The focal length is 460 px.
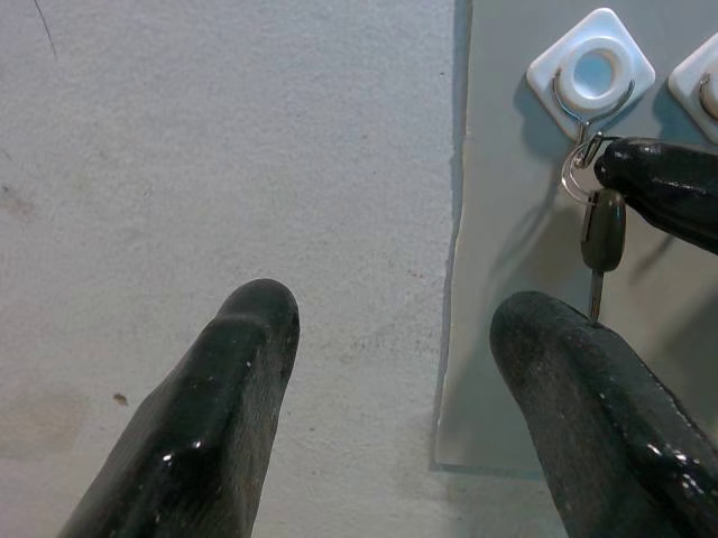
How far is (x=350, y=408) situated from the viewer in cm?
27.3

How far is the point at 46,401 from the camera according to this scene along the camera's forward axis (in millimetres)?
291

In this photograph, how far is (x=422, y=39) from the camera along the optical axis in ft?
0.70

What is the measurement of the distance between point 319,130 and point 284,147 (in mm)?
20

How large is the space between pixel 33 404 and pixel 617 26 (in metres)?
0.39

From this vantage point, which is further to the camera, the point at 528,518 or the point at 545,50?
the point at 528,518

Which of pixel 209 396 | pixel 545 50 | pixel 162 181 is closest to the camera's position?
pixel 209 396

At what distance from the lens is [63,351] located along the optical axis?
27.9cm

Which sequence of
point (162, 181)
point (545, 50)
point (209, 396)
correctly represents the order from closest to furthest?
point (209, 396), point (545, 50), point (162, 181)

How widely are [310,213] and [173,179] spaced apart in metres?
0.07

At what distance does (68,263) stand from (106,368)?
67 mm

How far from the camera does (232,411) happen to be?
0.200ft

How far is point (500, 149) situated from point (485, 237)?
0.144 feet

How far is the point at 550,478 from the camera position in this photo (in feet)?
0.26

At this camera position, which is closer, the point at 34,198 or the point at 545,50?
the point at 545,50

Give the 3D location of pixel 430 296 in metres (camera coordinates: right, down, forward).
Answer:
(0.037, 0.016, 0.248)

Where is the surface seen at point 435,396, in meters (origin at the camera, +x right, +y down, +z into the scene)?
(0.043, 0.075, 0.265)

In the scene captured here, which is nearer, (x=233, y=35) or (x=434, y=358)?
(x=233, y=35)

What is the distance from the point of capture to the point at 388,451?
0.912ft

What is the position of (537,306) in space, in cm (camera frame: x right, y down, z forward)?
(3.5, 0.8, 9.2)

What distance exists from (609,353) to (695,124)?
192 millimetres

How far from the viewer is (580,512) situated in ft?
0.23

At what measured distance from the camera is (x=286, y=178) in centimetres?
23.7
